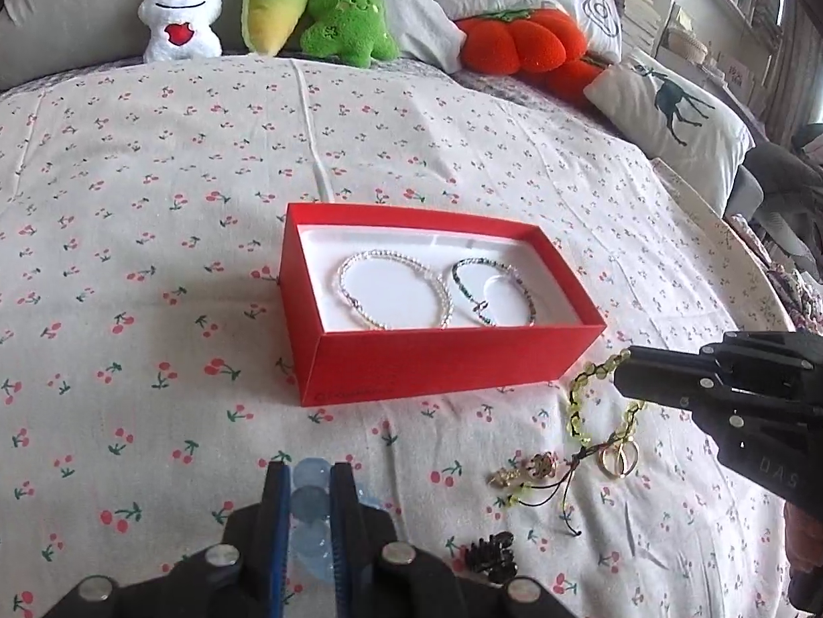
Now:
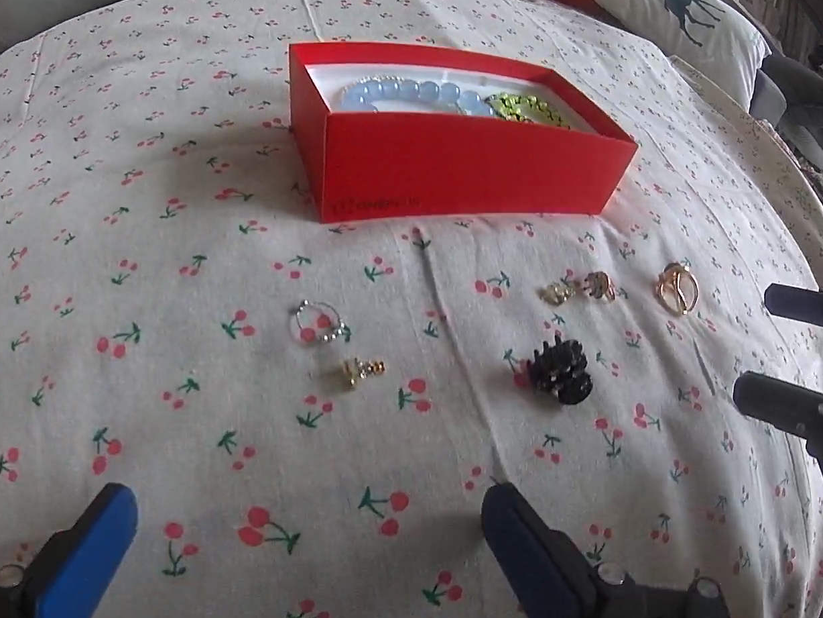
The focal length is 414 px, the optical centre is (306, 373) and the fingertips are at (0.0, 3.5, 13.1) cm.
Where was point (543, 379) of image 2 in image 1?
[476, 566]
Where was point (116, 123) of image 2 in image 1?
[106, 239]
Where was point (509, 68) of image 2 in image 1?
[495, 227]
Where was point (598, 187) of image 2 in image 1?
[561, 361]
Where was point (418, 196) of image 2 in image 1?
[392, 384]
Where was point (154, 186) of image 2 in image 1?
[145, 341]
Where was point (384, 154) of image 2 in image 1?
[366, 364]
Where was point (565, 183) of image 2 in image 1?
[529, 364]
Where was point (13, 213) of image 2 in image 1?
[4, 331]
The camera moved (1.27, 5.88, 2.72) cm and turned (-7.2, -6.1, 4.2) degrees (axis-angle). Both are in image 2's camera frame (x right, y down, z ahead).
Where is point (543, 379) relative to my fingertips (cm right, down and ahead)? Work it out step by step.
Same point in image 1: (476, 566)
Lens distortion: too large to triangulate
Estimated depth ≈ 13.4 cm
Right of the camera ≈ 8.7 cm
Down from the camera ≈ 0.2 cm
Offset = (right, down, depth) - fingertips = (8.7, 0.2, 13.4) - (0.0, 3.5, 13.1) = (8.7, -3.3, 0.3) cm
Between the fingers? no
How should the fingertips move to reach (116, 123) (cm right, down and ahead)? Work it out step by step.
Same point in image 1: (106, 239)
Lens distortion: too large to triangulate
Estimated depth ≈ 22.9 cm
Right of the camera ≈ -13.4 cm
Down from the camera ≈ -17.5 cm
Offset = (right, down, depth) - fingertips = (-13.4, -17.5, 22.9) - (0.0, 3.5, 13.1) = (-13.4, -21.0, 9.8) cm
Between the fingers? no
